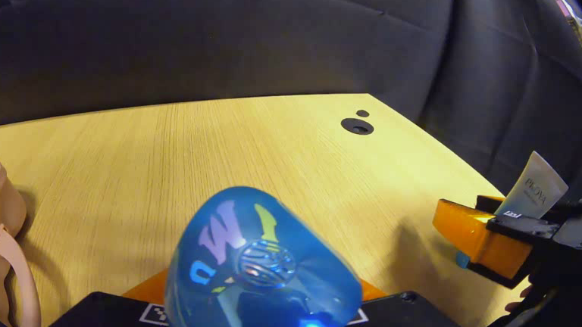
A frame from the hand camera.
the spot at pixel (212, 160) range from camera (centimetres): 28.3
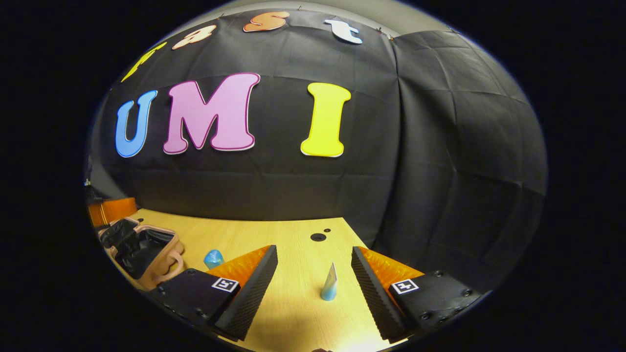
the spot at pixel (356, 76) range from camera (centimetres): 49.2
